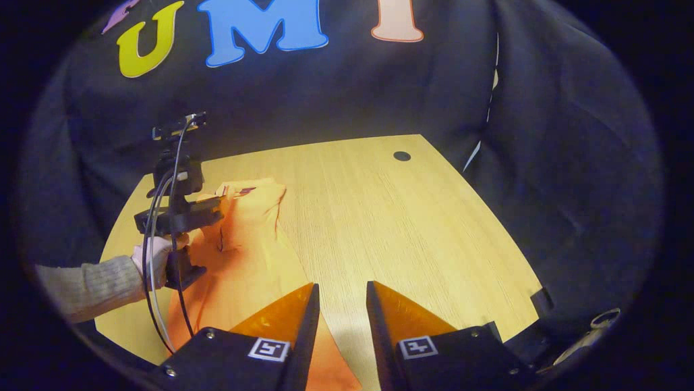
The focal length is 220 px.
[INFO] nearer the camera, the wooden table @ (395, 216) or the point at (311, 98): wooden table @ (395, 216)
[INFO] Distance (the wooden table @ (395, 216), the point at (311, 98)) (meters): 0.463
[INFO] the point at (405, 325) or the point at (378, 127) farther away: point at (378, 127)
[INFO] spatial distance the point at (339, 250) to the point at (378, 127) (meters): 0.518
[INFO] camera-to-point at (339, 250) distance (meters): 0.381
[INFO] depth reading for the point at (235, 167) (meters): 0.616
[INFO] the point at (364, 251) camera range (meters): 0.377
[INFO] distance from camera to the point at (214, 140) (meters): 0.611
